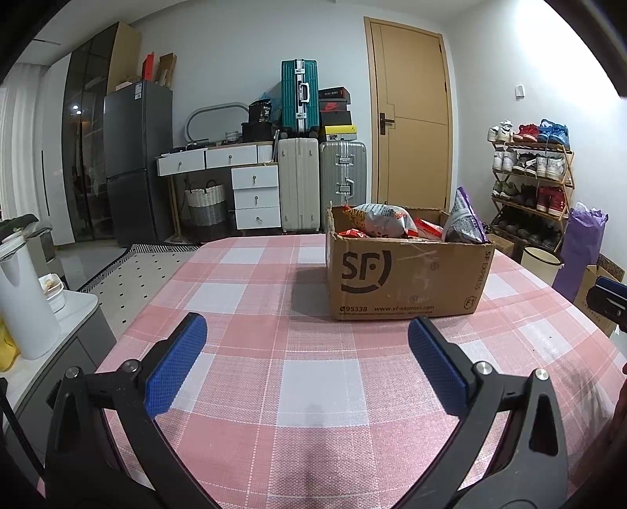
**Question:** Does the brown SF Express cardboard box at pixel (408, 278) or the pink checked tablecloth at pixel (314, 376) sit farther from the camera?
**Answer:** the brown SF Express cardboard box

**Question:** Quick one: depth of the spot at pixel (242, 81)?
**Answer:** approximately 1.92 m

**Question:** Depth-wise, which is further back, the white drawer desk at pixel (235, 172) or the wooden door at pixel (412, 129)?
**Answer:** the wooden door

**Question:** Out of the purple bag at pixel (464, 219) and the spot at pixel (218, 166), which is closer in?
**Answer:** the purple bag at pixel (464, 219)

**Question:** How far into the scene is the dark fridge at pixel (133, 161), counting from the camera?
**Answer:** approximately 1.60 m

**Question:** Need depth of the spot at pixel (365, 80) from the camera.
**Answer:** approximately 2.03 m

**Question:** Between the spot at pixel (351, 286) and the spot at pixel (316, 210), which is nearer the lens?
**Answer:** the spot at pixel (351, 286)

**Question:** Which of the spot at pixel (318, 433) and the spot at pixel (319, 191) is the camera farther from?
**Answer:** the spot at pixel (319, 191)

